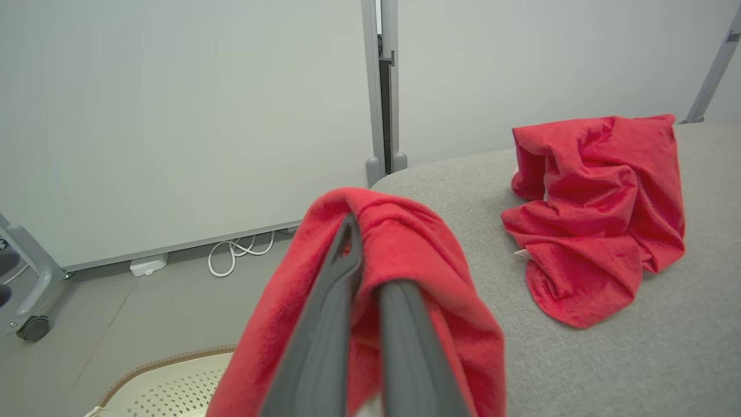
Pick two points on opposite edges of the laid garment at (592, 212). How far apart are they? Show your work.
Real size ≈ 17.9 cm
Edges: (583, 119), (603, 319)
Apparent size = √((603 - 583)² + (319 - 119)²) = 201 px
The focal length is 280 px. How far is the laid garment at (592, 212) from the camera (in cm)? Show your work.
Depth = focal length · real size / apparent size = 280 · 17.9 / 201 = 24.9 cm
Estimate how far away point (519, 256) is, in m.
0.29
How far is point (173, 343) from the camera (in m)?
0.65
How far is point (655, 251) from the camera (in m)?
0.24
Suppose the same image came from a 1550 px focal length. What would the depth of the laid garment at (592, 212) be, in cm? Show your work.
Depth = focal length · real size / apparent size = 1550 · 17.9 / 201 = 138.0 cm
